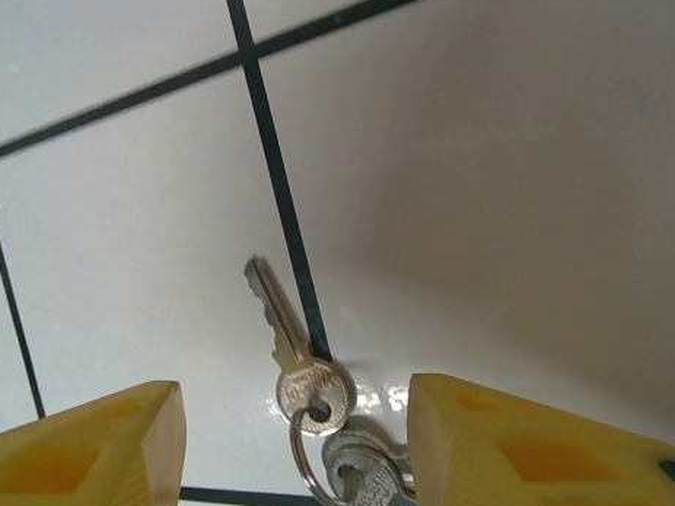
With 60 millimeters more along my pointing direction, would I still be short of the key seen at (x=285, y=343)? No
